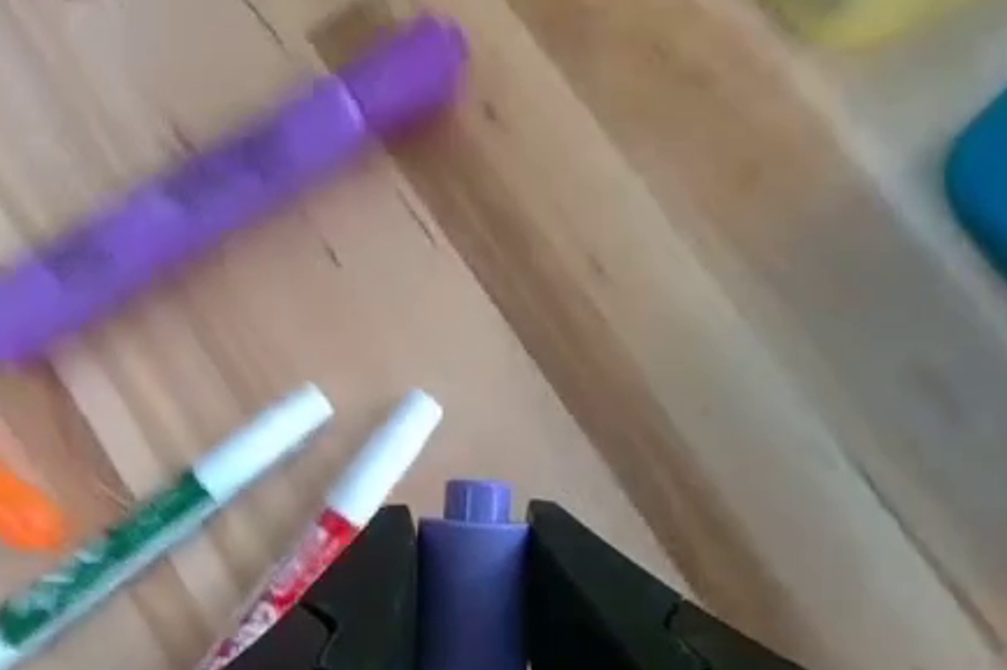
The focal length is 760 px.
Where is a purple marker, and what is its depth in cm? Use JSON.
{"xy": [70, 279], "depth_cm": 15.8}
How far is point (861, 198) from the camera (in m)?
0.168
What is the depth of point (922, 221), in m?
0.167
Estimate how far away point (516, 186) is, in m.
0.170
